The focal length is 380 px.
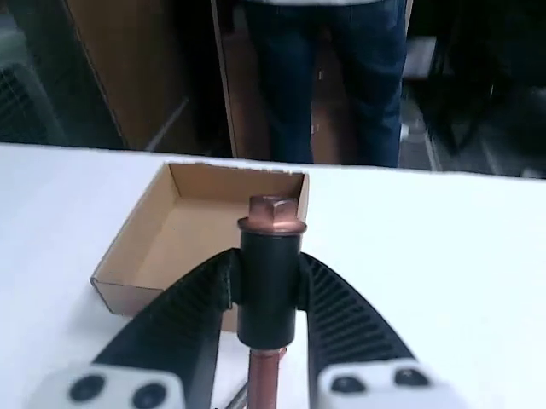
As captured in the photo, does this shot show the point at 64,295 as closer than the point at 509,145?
Yes

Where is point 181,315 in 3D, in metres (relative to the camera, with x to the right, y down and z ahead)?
(-0.026, 0.029, 0.100)

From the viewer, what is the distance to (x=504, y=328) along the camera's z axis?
1.021 ft

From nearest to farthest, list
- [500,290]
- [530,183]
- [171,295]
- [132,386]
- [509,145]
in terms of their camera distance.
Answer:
[132,386], [171,295], [500,290], [530,183], [509,145]

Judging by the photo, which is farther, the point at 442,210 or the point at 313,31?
the point at 313,31

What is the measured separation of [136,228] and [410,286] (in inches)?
10.20

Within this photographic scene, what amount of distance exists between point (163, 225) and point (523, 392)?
0.35 metres

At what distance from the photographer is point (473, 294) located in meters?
0.34

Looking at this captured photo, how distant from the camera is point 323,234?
394 millimetres

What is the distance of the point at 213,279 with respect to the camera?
0.12m

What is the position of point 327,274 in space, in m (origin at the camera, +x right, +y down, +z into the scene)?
(0.015, 0.022, 0.123)

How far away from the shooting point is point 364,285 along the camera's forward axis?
34.6cm

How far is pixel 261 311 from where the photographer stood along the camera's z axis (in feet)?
0.43

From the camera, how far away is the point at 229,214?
423mm

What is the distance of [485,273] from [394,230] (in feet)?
0.29

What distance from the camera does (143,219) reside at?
37.9 cm

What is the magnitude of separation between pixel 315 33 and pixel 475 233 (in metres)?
0.73
